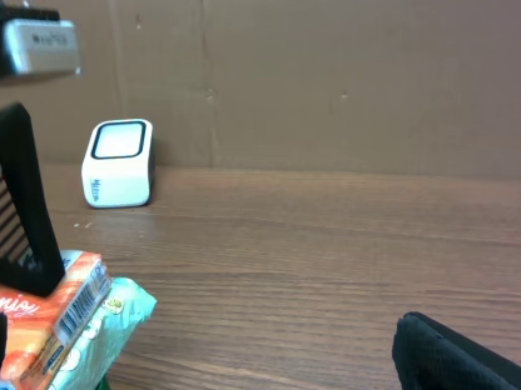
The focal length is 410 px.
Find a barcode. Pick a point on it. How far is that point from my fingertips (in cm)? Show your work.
Where the fingertips would meet: pixel (200, 331), depth ≈ 9.5 cm
Barcode: pixel (95, 288), depth ≈ 21.0 cm
Ahead = object depth − fingertip depth = 21.0 − 9.5 = 11.5 cm
Right of the fingertips ≈ -5.5 cm
Down from the fingertips ≈ 2.0 cm
Distance = √(ahead² + right² + down²) = √(11.5² + (-5.5)² + 2.0²) = 12.9 cm
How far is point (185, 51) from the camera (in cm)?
59.4
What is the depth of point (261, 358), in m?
0.314
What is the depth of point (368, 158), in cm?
58.9
